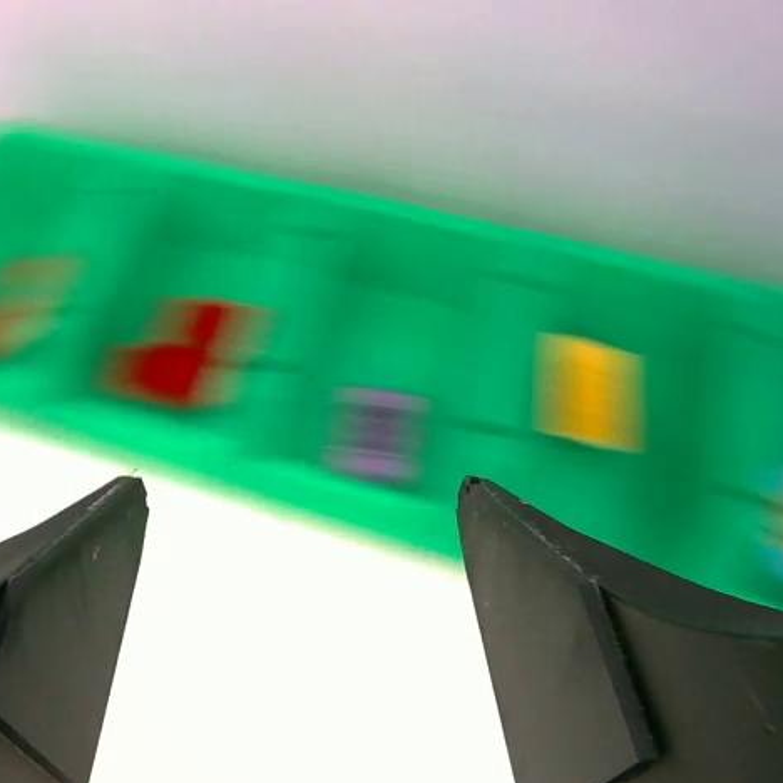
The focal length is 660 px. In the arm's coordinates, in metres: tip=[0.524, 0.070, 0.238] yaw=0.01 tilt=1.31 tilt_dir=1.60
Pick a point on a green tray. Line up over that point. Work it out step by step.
Green tray: pixel (425, 305)
Where the gripper would land: (325, 625)
Offset right in the picture ≈ 0.069 m
Offset up in the picture ≈ 0.200 m
Picture right, in the arm's axes = (cos(yaw), sin(yaw)) = (cos(0.01), sin(0.01)) = (1.000, 0.010)
Picture up, in the arm's axes = (-sin(yaw), cos(yaw)) = (-0.010, 1.000)
Move = offset right · picture right + offset up · picture up = 0.069 · (1.000, 0.010) + 0.200 · (-0.010, 1.000) = (0.067, 0.201) m
New position = tip + move = (0.524, 0.070) + (0.067, 0.201) = (0.591, 0.271) m
Distance to move = √(0.067² + 0.201²) = 0.212 m
Already lined up (within 0.02 m)? 0.212 ≥ 0.02, so no
